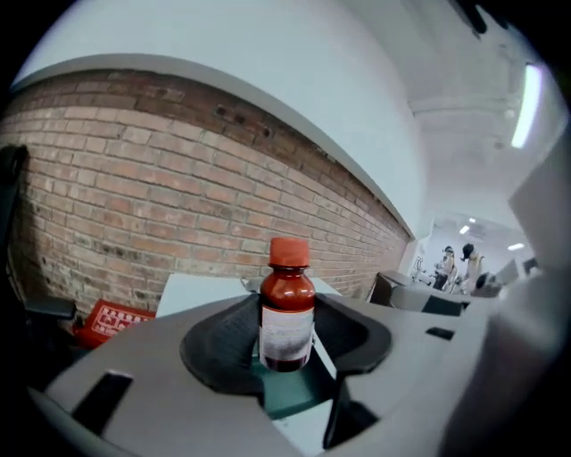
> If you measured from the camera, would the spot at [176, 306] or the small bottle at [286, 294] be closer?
The small bottle at [286, 294]
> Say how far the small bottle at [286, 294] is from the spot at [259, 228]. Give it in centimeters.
Approximately 49.2 cm
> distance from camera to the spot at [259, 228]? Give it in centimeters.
Approximately 57.5 cm
